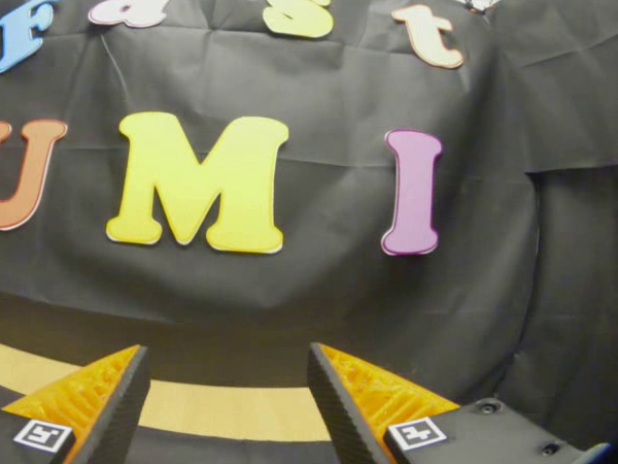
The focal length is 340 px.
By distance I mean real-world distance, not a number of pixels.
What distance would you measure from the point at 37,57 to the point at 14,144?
0.934 ft

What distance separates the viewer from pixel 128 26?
57.2 cm

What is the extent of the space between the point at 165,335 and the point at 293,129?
0.56 m

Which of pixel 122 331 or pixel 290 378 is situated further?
pixel 290 378

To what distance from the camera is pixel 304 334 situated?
696 millimetres

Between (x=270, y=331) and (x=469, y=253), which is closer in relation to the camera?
(x=270, y=331)

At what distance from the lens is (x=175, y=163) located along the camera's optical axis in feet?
1.98

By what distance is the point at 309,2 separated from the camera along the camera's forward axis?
0.71 metres

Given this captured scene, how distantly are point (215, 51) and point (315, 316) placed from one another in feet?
2.35

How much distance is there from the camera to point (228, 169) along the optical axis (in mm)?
630

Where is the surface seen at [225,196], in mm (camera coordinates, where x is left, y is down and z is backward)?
(163, -79, -628)

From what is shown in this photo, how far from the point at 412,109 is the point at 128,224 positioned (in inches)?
28.85

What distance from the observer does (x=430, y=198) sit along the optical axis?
75.6 cm

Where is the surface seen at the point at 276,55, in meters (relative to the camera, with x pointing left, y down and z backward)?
(0.054, -0.472, -0.680)

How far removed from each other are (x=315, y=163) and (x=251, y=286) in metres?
0.31

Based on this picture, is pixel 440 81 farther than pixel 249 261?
Yes

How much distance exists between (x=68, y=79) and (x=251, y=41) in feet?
1.51

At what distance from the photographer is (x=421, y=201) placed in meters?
0.75

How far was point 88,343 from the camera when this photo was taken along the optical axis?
580 mm

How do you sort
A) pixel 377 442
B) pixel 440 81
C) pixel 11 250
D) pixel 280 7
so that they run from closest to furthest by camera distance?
1. pixel 377 442
2. pixel 11 250
3. pixel 280 7
4. pixel 440 81

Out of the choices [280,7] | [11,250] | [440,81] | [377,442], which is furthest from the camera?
[440,81]

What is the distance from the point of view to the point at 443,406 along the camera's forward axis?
0.291 feet

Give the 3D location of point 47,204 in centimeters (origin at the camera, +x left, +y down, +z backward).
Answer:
(54.4, -6.0, -53.6)
